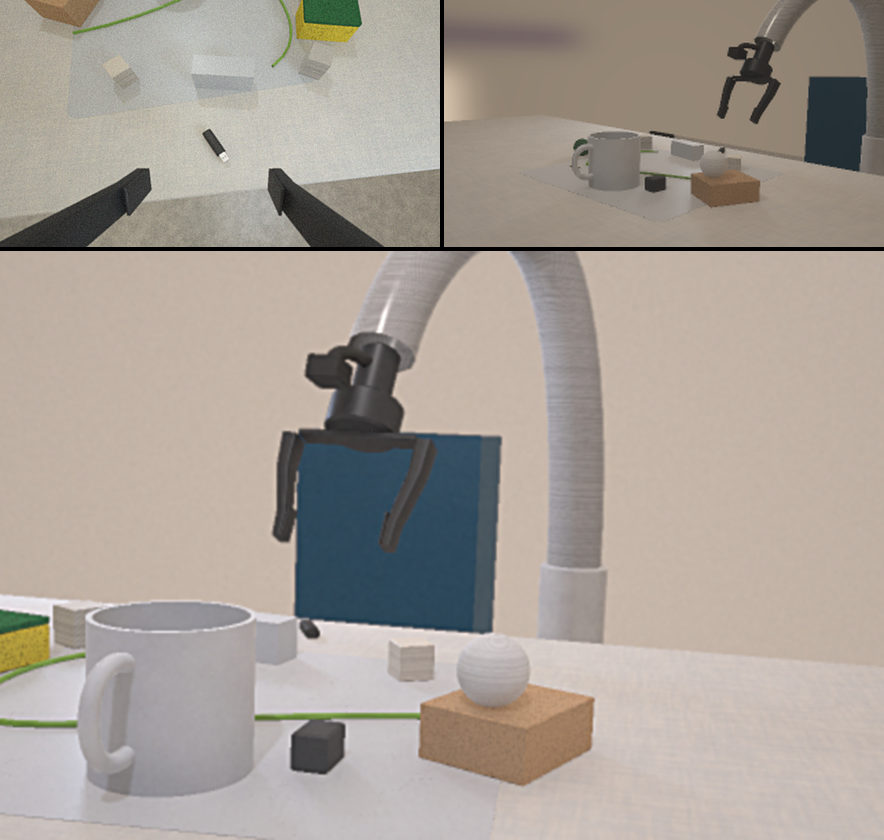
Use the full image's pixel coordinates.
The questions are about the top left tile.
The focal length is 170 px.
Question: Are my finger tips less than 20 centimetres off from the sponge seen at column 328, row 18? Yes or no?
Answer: No

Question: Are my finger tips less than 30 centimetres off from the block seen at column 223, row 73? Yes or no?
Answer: Yes

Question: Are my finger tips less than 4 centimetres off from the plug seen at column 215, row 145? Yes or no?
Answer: No

